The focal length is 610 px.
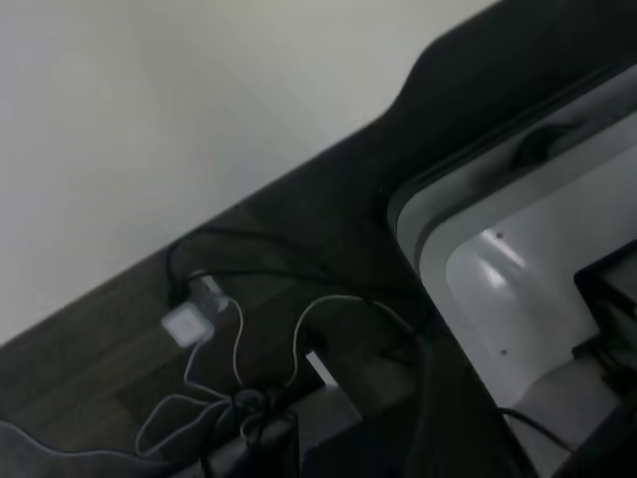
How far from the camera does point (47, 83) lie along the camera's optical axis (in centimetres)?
40.2

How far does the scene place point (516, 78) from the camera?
1.39 metres

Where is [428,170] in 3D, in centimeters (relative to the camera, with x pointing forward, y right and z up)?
(106.9, 18.1, 13.3)

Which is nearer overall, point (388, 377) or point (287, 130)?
point (287, 130)

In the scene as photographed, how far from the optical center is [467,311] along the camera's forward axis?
78.8cm

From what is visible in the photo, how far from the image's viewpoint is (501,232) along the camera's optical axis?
0.76m

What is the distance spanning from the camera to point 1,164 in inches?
16.30

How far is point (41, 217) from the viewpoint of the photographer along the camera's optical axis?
1.393 feet

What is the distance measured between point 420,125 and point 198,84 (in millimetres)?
1067

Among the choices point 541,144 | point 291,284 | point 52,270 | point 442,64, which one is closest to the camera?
point 52,270

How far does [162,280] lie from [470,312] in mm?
969

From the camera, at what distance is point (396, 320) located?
5.215ft

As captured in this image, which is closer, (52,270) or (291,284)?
(52,270)

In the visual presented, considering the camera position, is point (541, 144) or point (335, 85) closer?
point (335, 85)

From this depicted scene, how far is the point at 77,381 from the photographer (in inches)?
63.54

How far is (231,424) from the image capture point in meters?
1.66

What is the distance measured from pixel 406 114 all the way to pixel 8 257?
3.619ft

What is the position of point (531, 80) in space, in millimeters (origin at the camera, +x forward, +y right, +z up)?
(1388, 466, 376)

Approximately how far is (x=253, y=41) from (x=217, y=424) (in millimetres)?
1426

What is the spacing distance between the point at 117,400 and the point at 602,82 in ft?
4.50

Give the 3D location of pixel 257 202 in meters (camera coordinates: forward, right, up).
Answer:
(1.479, -0.165, 0.106)

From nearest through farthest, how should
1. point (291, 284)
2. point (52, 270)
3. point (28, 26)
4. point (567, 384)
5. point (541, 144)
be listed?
point (28, 26), point (52, 270), point (567, 384), point (541, 144), point (291, 284)

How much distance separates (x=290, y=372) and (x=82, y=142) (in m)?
1.27
